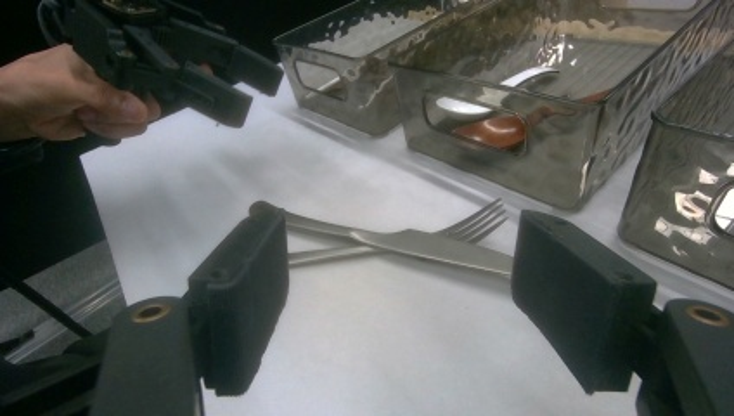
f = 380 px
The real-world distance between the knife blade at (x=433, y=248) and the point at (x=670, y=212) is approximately 4.6 inches.
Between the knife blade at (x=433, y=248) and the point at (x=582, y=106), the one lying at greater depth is the knife blade at (x=433, y=248).
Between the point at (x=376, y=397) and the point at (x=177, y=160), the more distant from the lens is the point at (x=177, y=160).
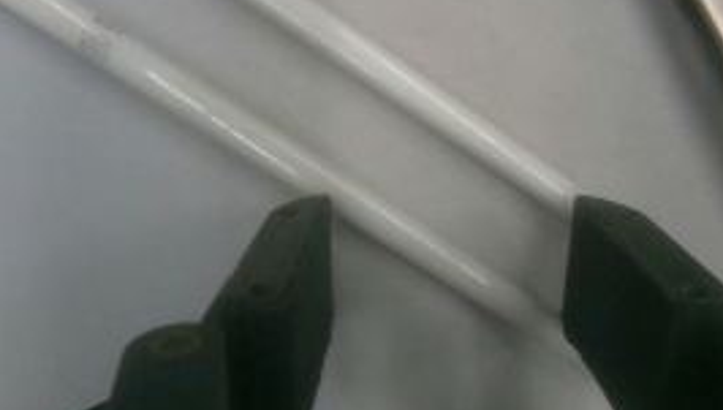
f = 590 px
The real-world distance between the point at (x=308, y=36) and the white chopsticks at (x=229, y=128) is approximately 0.9 inches.
